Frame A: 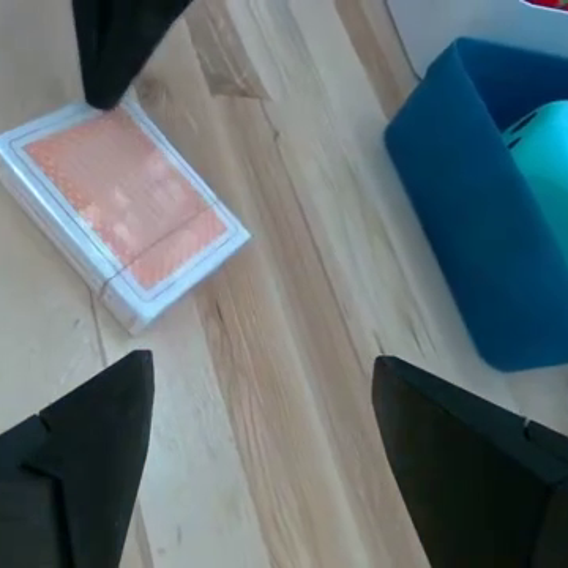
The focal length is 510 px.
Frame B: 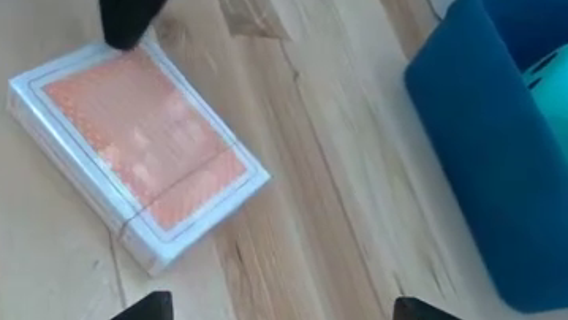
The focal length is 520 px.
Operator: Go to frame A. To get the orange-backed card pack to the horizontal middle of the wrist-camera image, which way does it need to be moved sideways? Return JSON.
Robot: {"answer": "right"}
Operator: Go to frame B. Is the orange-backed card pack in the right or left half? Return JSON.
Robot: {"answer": "left"}
